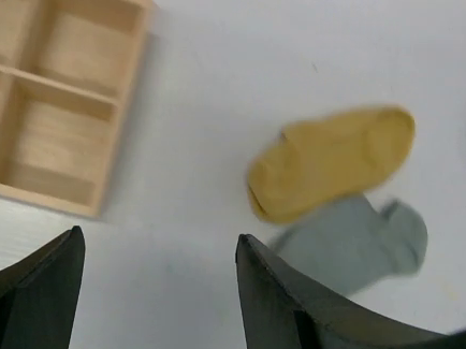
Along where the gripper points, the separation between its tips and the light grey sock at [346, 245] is 11.3cm.
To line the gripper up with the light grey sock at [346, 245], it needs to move 14.9cm to the right.
